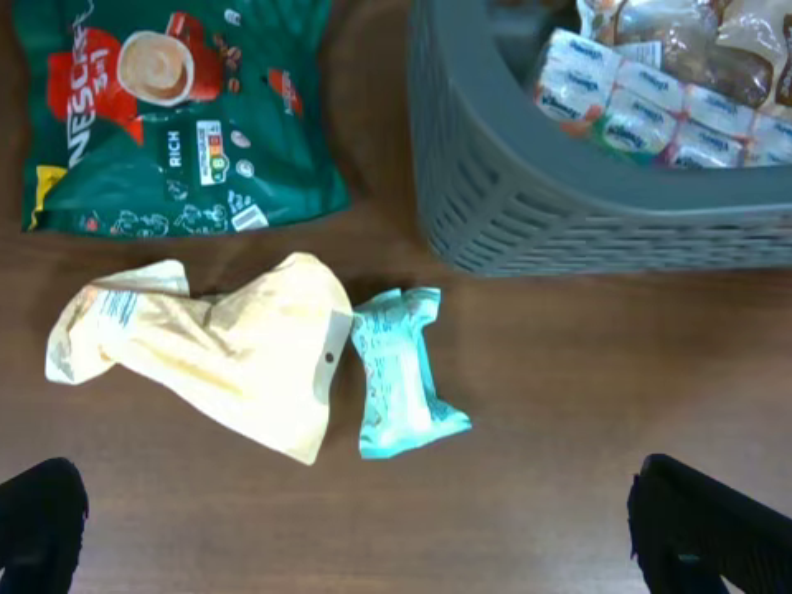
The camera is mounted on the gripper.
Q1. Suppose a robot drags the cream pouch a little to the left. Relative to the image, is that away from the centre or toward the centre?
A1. away from the centre

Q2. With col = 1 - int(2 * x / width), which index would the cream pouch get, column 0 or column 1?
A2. column 1

